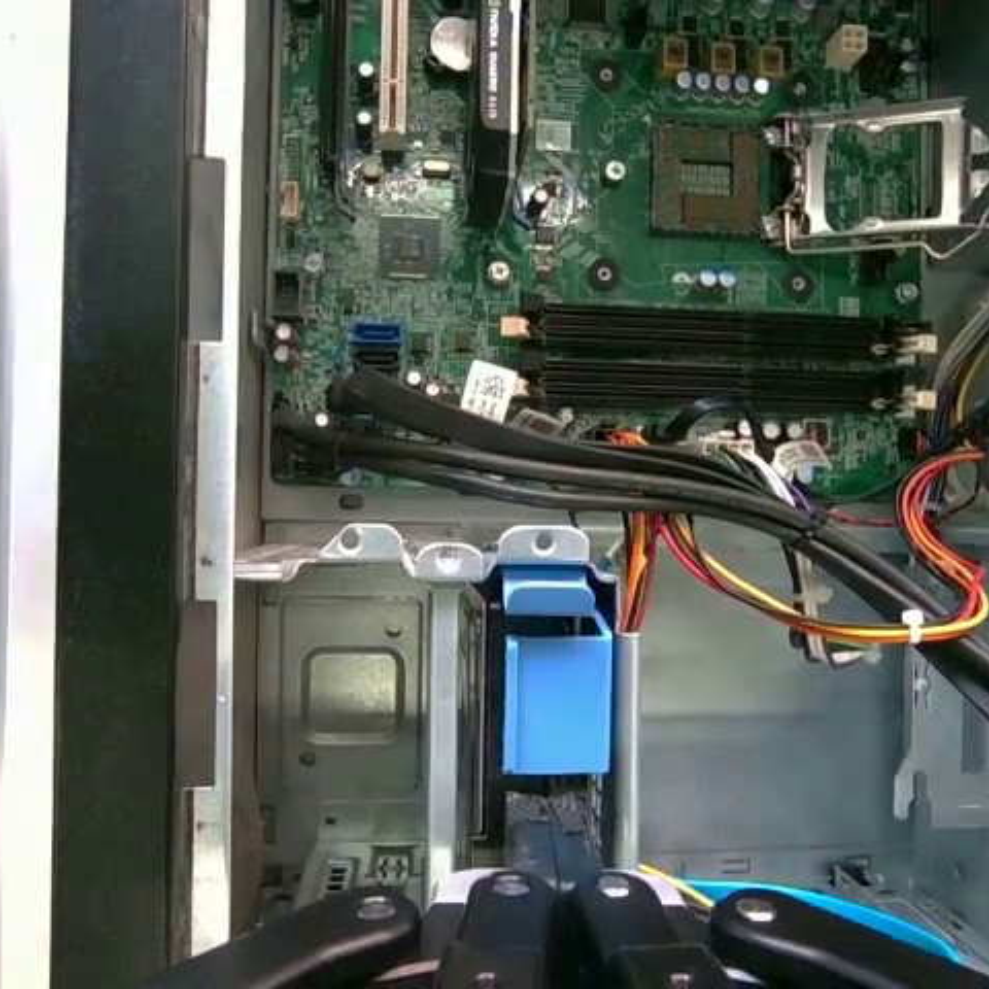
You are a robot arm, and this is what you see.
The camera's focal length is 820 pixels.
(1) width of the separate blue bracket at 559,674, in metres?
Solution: 0.021 metres
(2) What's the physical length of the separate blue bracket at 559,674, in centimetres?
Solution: 4.0 centimetres
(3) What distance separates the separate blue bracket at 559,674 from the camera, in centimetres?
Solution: 15.6 centimetres
